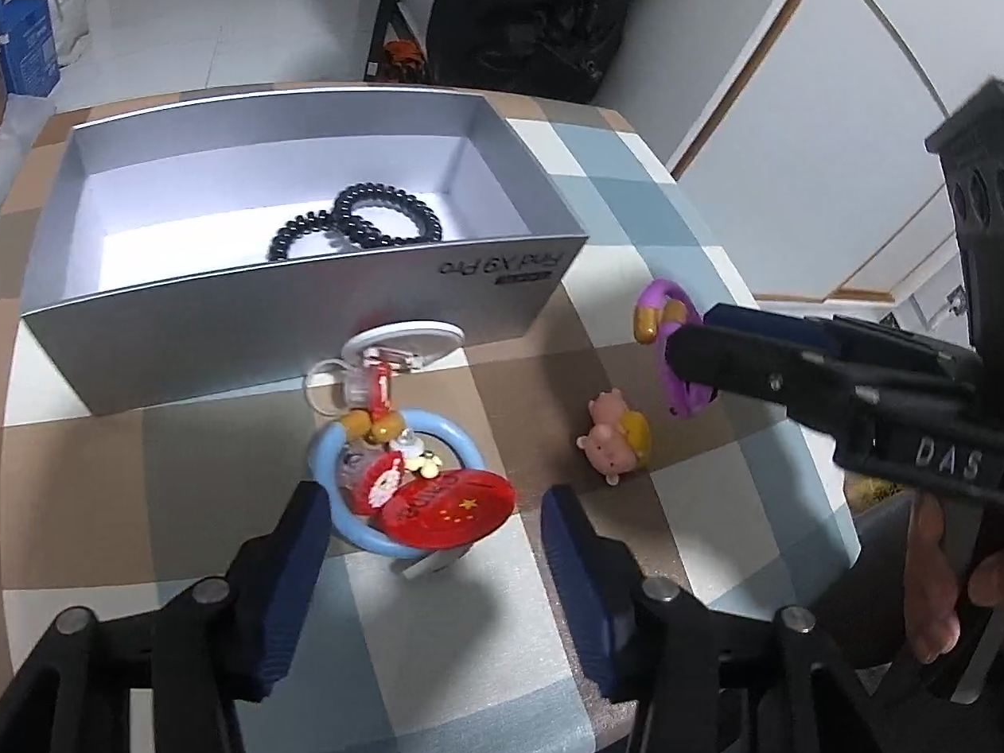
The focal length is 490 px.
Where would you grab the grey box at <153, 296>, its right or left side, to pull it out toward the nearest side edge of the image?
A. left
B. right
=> A
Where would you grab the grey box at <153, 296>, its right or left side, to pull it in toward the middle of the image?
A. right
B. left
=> A
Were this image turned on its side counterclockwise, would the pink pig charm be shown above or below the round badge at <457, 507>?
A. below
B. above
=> B
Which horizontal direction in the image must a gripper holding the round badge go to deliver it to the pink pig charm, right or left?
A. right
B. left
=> A
